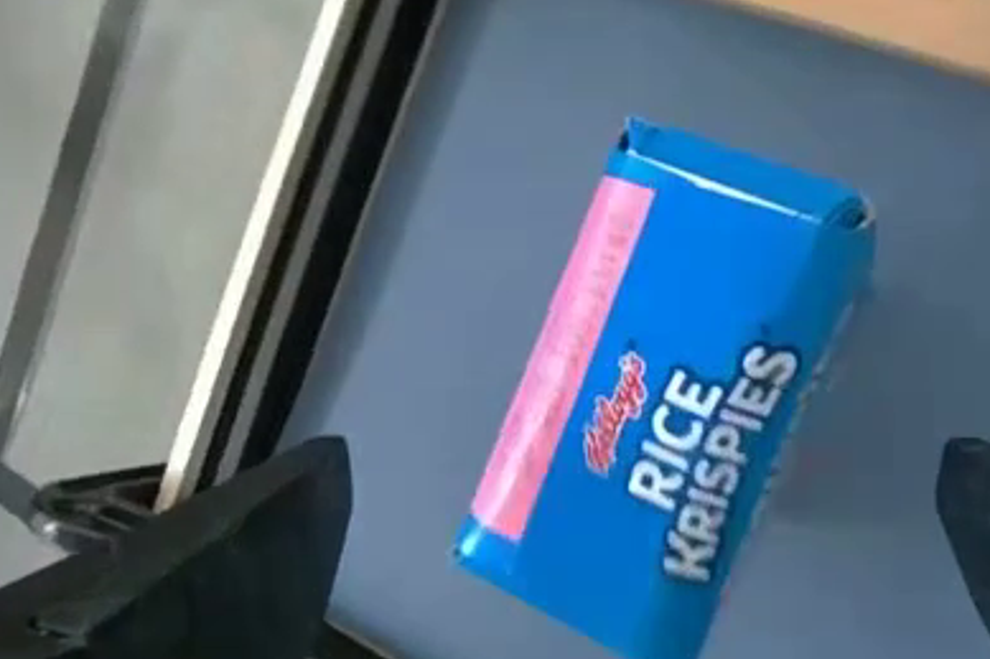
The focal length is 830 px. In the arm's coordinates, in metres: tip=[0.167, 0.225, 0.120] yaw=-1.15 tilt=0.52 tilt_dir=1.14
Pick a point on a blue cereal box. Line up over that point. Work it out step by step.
Blue cereal box: pixel (716, 270)
Where the gripper would land: (661, 468)
Error right in the picture ≈ 0.008 m
Error up in the picture ≈ 0.027 m
Picture right, in the arm's axes = (cos(yaw), sin(yaw)) = (cos(-1.15), sin(-1.15)) = (0.408, -0.913)
Picture up, in the arm's axes = (-sin(yaw), cos(yaw)) = (0.913, 0.408)
Move = error right * picture right + error up * picture up = 0.008 * (0.408, -0.913) + 0.027 * (0.913, 0.408) = (0.028, 0.004) m
Target = tip + move = (0.167, 0.225) + (0.028, 0.004) = (0.195, 0.229) m
Distance to move = sqrt(0.028^2 + 0.004^2) = 0.028 m
Lined up already (within 0.02 m)? 0.028 >= 0.02, so no
